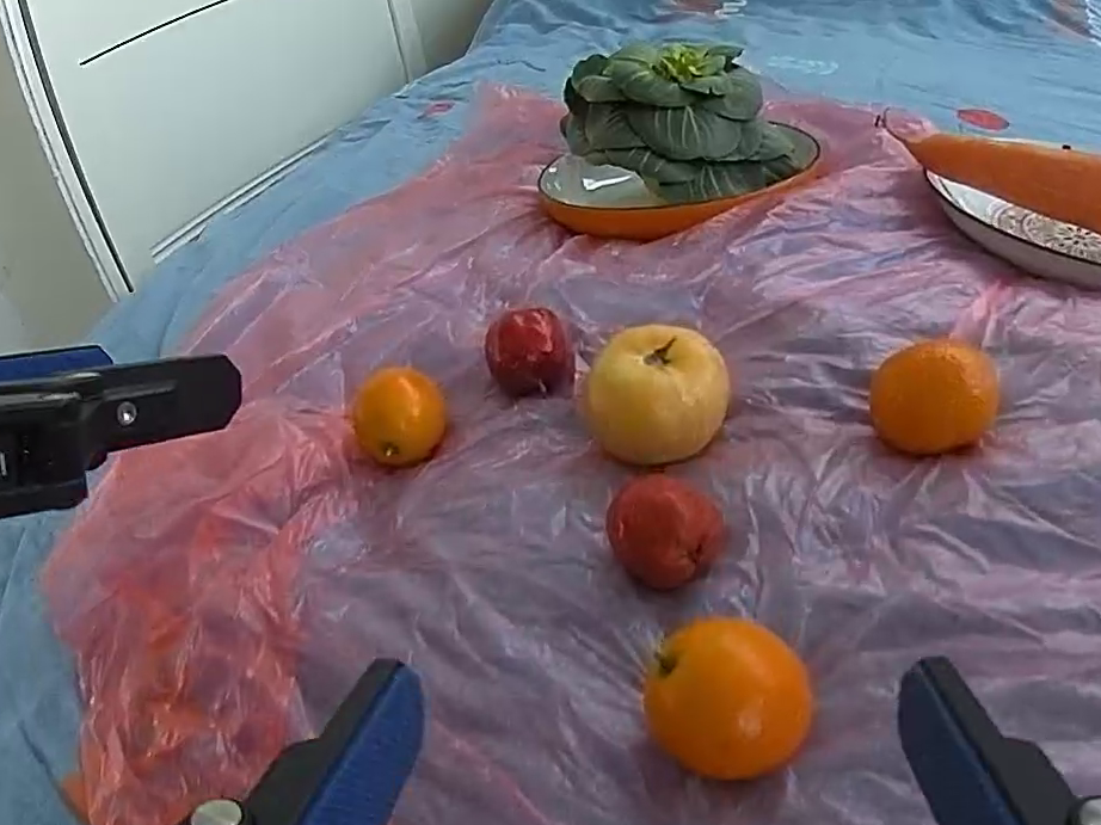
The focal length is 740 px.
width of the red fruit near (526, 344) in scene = 3.5 cm
